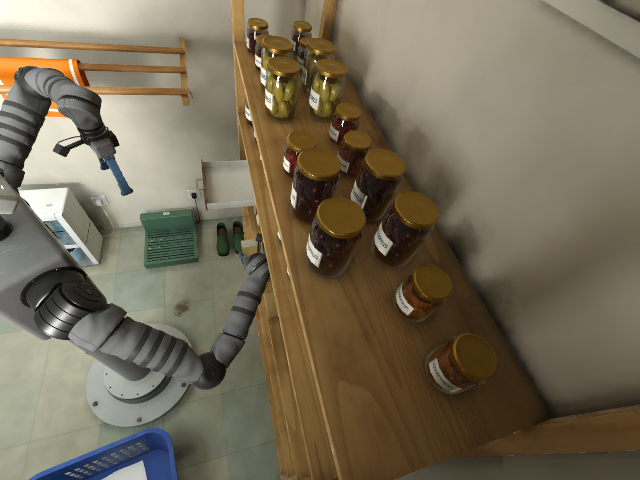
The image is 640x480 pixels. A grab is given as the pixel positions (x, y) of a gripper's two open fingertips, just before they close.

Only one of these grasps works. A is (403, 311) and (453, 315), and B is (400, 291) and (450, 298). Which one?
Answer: B

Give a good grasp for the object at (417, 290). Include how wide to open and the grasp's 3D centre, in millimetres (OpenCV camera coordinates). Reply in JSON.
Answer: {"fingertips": [[405, 272], [445, 308]], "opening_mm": 88, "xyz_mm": [184, 88, 540]}

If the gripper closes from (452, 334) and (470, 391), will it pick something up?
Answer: Yes

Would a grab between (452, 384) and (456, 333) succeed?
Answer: Yes

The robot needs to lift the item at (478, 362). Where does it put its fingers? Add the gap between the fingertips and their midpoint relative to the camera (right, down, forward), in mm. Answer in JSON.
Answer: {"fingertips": [[446, 334], [482, 390]], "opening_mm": 88, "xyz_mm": [222, 187, 475]}

